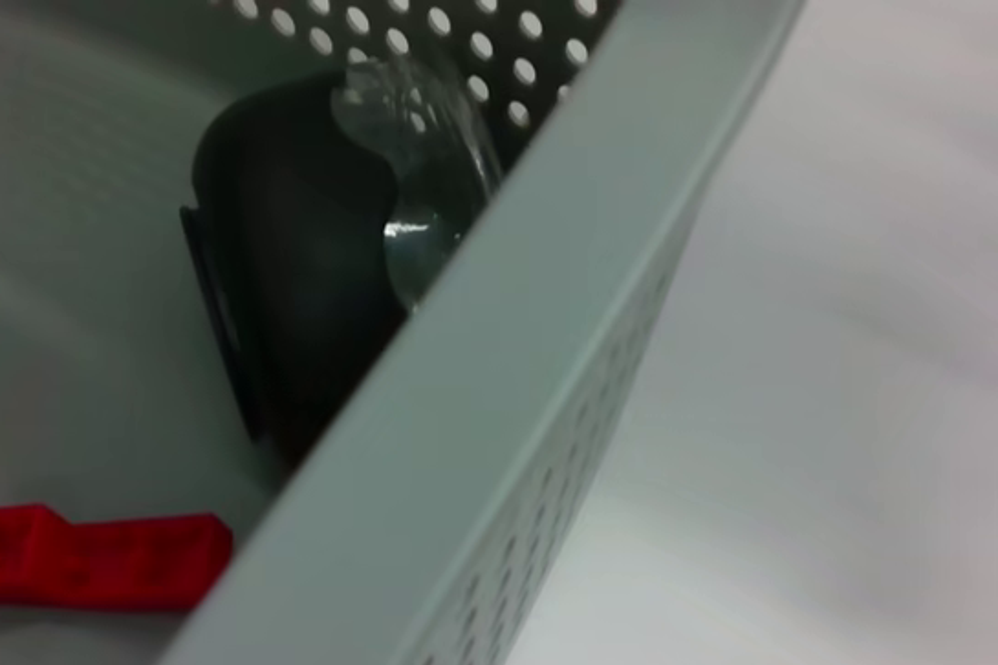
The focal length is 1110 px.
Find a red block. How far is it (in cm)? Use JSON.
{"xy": [92, 555], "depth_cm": 21.0}
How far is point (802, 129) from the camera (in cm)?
26.8
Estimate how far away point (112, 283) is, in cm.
25.0
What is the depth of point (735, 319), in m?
0.244
